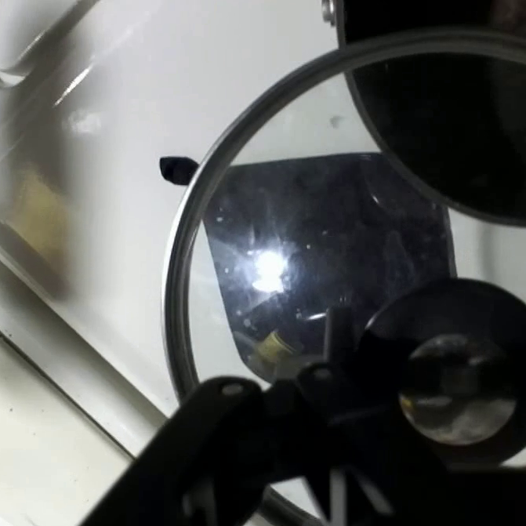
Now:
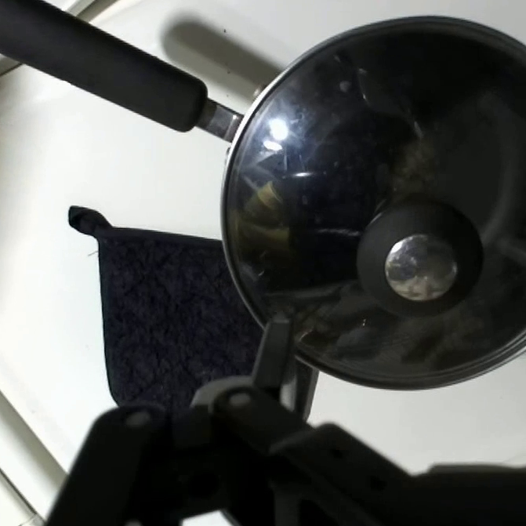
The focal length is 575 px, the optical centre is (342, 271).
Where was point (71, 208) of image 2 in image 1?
[162, 160]
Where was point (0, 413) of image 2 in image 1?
[136, 407]
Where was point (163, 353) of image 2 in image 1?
hidden
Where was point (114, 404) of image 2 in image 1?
[248, 372]
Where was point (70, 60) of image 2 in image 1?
out of view
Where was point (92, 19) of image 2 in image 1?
out of view
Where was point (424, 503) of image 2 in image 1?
on the gripper
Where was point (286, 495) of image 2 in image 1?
on the gripper
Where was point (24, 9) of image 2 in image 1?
out of view
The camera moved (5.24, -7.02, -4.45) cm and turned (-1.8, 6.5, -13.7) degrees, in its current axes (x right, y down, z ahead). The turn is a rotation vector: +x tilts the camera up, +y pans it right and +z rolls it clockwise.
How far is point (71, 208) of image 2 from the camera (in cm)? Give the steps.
Same point in image 1: (162, 160)
Lens distortion: small
With the camera's turn undone = (162, 160) rotated by (1.8, -6.5, 13.7) degrees = (122, 87)
Shift in y = 87 − 208 = -121 px
Pixels from centre = 87 − 271 = -184 px
Depth = (focal length × move down − pixels from centre × move ahead) / shift = (575 × (-7.02) − (-184) × (-4.45)) / (-121) = (-4036.5 − 818.8) / (-121) = -4855.3 / (-121) = 40.1 cm
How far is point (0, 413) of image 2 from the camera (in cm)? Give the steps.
Same point in image 1: (136, 407)
Lens distortion: small
With the camera's turn undone = (136, 407) rotated by (1.8, -6.5, 13.7) degrees = (35, 332)
Shift in y = 332 − 413 = -81 px
Pixels from centre = 332 − 271 = 61 px
Depth = (focal length × move down − pixels from centre × move ahead) / shift = (575 × (-7.02) − 61 × (-4.45)) / (-81) = (-4036.5 − (-271.45)) / (-81) = -3765.05 / (-81) = 46.5 cm
